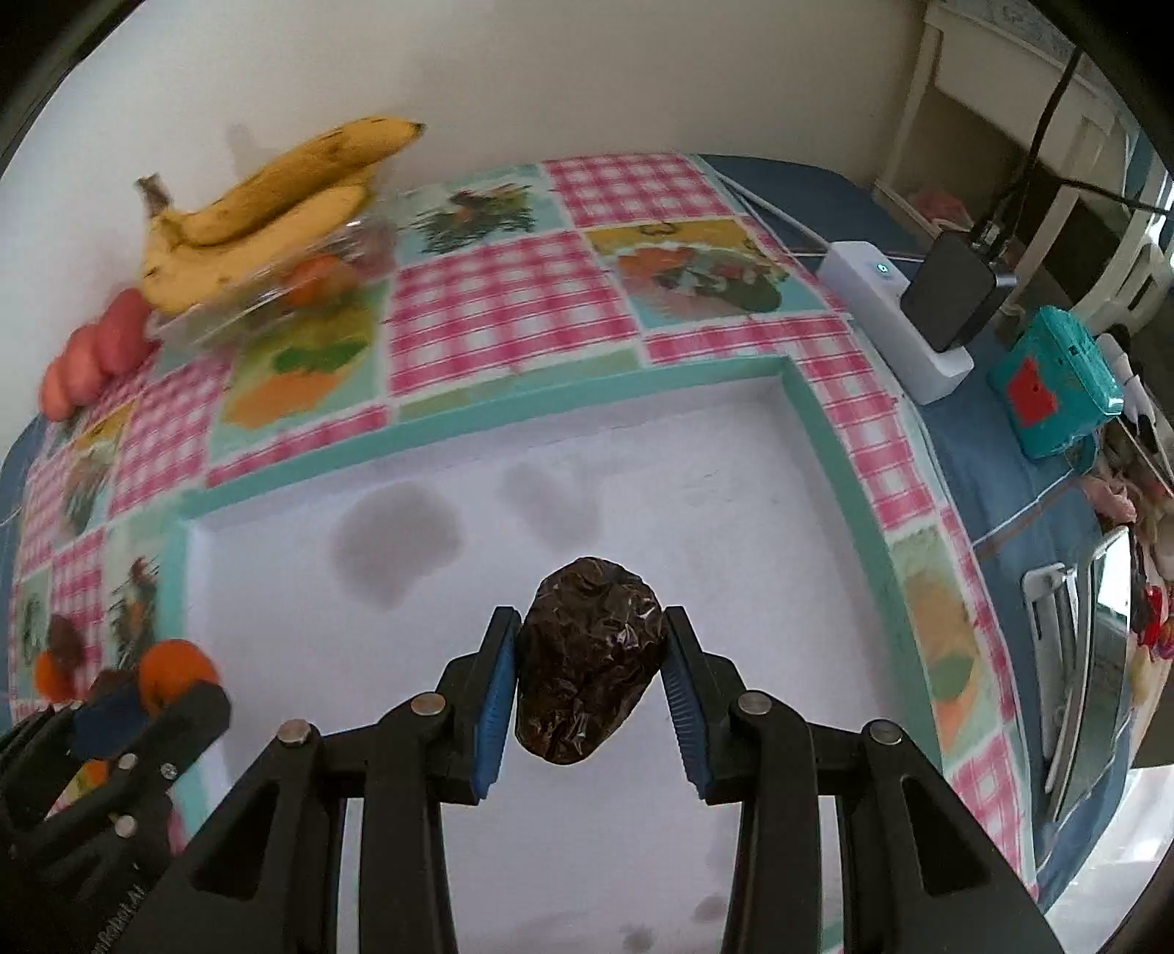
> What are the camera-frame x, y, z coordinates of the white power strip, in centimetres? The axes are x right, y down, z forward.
(16.3, -14.2, 21.1)
